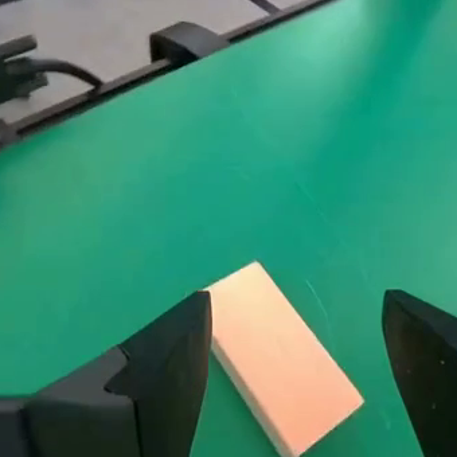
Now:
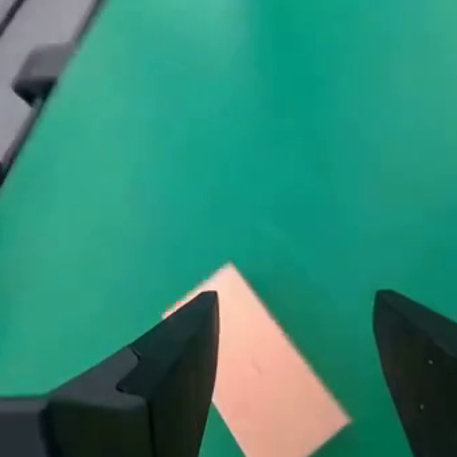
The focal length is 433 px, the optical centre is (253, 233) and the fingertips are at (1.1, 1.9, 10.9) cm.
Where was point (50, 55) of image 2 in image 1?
[201, 37]
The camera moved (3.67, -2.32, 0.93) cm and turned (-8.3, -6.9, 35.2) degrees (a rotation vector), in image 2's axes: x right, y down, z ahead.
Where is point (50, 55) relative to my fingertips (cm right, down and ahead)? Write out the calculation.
Same point in image 1: (201, 37)
Lens distortion: small
Corrected for the turn = (201, 37) rotated by (8.3, 6.9, -35.2) degrees = (121, 21)
Shift in x = 121 - 50 = 71 px
Pixels from centre = 121 - 253 = -132 px
Depth = (focal length * move right - pixels from centre * move ahead) / shift = (433 * 3.67 - (-132) * 0.93) / 71 = (1589.11 - (-122.76)) / 71 = 1711.87 / 71 = 24.1 cm
Right of the camera = (x - centre x) * depth / focal length = (50 - 253) * 24.1 / 433 = -11.3 cm
Down from the camera = (y - centre y) * depth / focal length = (55 - 233) * 24.1 / 433 = -9.9 cm
Offset = (right, down, depth) - fingertips = (-11.3, -9.9, 24.1) - (1.1, 1.9, 10.9) = (-12.4, -11.8, 13.2) cm
Between the fingers? no
